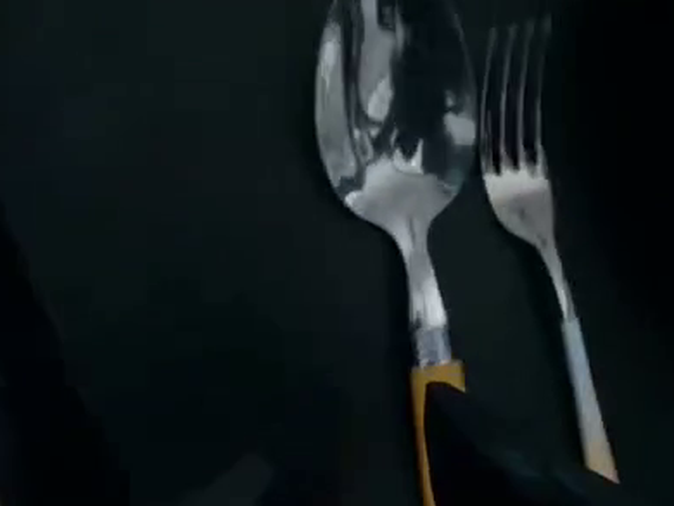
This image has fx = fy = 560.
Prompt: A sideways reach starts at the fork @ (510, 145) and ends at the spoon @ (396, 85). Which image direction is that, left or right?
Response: left

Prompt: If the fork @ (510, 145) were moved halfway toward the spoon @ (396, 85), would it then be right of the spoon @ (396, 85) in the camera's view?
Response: yes

